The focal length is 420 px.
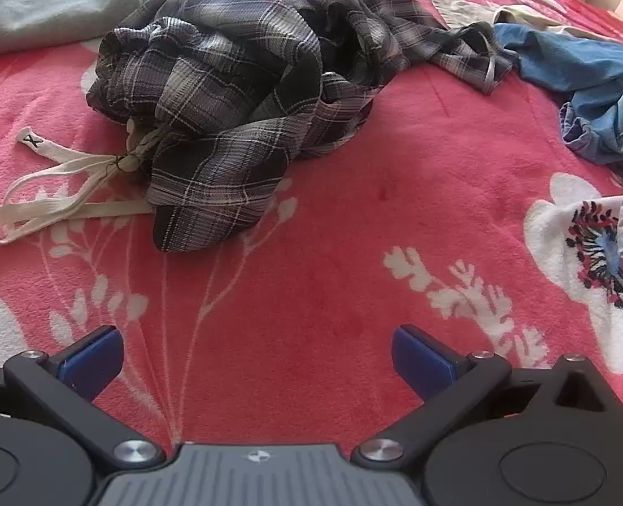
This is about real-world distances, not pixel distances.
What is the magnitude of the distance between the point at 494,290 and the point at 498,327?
2.7 centimetres

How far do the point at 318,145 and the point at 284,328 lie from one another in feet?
0.454

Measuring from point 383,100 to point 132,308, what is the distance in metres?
0.279

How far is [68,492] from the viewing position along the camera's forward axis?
0.043 m

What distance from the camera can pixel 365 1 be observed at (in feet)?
1.342

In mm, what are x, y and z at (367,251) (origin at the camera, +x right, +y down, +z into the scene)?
(35, -1, 258)

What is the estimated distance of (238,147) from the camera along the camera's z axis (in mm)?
194

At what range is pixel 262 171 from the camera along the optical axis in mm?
204

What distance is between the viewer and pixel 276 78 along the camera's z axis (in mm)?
218

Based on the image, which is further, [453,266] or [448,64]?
[448,64]

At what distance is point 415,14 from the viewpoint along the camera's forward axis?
17.16 inches

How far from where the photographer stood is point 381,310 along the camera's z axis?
0.772ft

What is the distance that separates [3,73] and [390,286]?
40.3 centimetres

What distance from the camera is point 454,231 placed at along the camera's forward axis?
283 mm

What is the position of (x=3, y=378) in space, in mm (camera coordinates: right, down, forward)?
(-63, 28, 67)

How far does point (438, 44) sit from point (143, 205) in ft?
1.225

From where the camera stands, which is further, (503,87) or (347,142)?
(503,87)

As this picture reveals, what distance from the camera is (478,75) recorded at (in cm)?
40.8

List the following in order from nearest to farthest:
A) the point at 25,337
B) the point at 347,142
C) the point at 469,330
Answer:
the point at 25,337 → the point at 469,330 → the point at 347,142

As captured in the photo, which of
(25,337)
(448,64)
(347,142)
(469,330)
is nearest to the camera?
(25,337)

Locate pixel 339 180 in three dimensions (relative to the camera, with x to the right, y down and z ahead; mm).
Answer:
(20, -50, 289)

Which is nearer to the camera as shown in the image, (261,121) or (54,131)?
(261,121)

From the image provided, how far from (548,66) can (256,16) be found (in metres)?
0.443
